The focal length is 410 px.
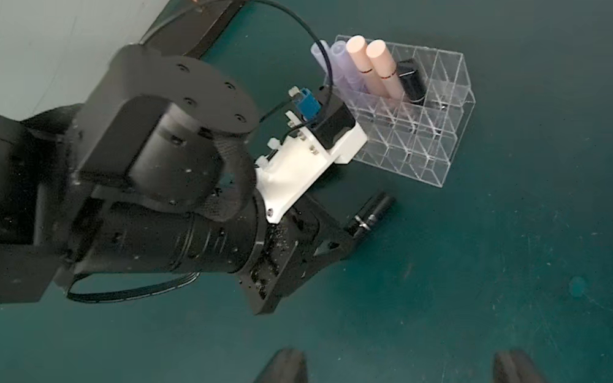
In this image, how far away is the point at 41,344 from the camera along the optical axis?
0.564 meters

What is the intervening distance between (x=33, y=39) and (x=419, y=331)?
2.208 ft

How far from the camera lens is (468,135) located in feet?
1.285

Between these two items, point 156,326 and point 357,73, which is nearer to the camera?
point 357,73

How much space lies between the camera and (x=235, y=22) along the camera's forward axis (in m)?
0.665

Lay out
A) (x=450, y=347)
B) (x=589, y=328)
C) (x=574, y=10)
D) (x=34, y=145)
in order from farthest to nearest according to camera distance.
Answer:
(x=574, y=10) > (x=450, y=347) > (x=589, y=328) > (x=34, y=145)

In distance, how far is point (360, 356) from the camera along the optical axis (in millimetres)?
369

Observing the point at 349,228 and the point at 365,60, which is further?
the point at 349,228

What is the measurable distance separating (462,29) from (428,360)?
1.096 ft

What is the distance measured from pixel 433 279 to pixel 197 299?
0.253 metres

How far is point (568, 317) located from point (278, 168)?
243 millimetres

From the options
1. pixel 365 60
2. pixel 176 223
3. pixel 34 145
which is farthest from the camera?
pixel 365 60

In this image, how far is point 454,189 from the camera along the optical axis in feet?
1.245

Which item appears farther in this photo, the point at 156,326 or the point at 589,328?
the point at 156,326

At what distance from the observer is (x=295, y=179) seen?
30.0 centimetres

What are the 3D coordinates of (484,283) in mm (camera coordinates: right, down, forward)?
(151, 72, 336)

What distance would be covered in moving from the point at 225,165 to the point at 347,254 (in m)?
0.202

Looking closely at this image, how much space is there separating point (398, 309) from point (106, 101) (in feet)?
0.883

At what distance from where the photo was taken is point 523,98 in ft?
1.238

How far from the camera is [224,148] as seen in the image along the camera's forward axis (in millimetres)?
231

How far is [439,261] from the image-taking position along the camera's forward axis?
14.26 inches

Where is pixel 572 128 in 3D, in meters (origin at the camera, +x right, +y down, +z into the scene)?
(0.248, -0.054, 0.342)

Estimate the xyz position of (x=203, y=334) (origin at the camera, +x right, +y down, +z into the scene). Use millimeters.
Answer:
(-95, 129, 459)
